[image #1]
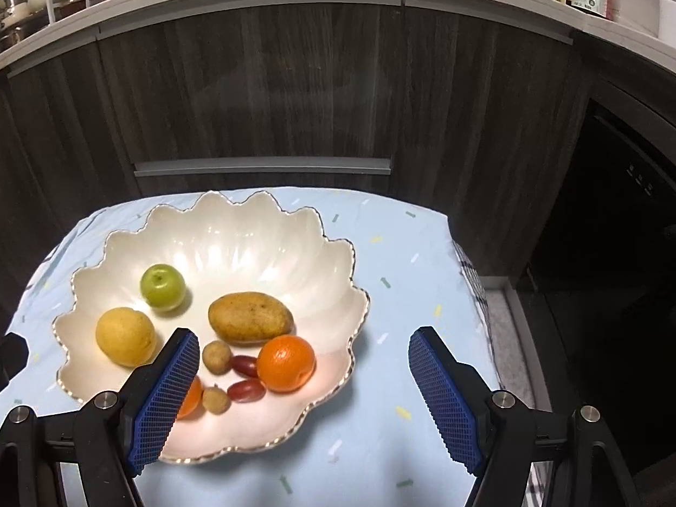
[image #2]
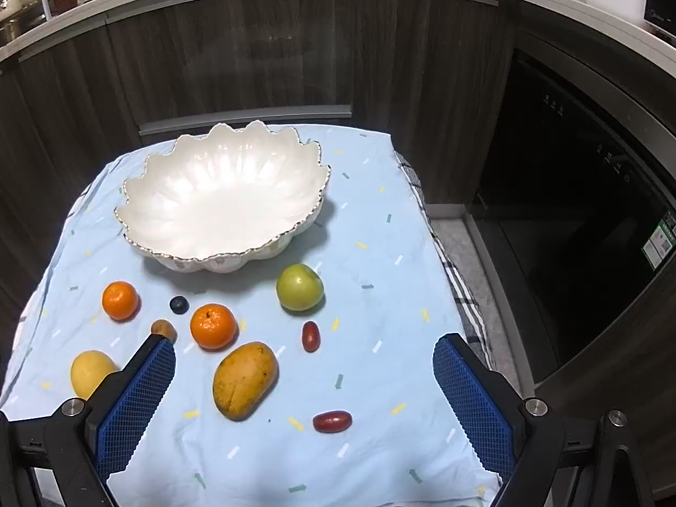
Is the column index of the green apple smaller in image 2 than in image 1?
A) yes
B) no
B) no
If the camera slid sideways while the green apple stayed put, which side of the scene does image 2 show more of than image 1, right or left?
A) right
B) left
B) left
